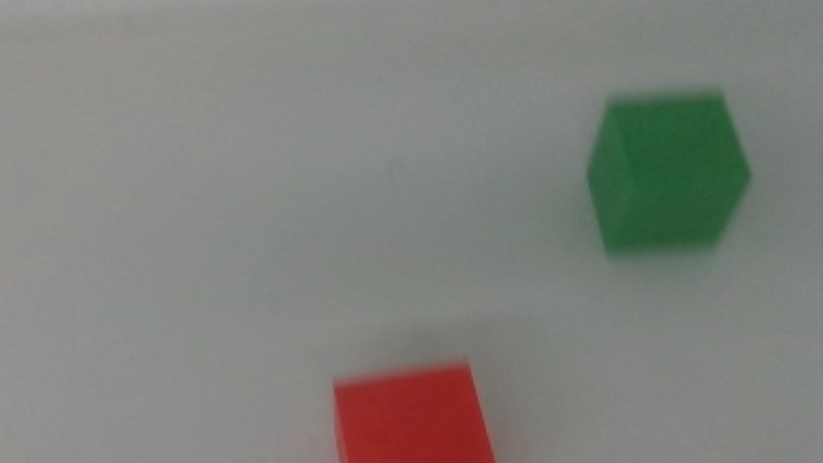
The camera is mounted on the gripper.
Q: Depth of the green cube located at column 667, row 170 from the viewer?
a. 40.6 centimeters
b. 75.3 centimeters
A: a
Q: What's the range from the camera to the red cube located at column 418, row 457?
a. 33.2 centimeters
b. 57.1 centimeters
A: a
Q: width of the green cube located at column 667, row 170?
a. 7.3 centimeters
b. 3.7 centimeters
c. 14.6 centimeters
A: a
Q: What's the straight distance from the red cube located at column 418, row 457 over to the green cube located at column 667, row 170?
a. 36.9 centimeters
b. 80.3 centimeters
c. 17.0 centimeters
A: c
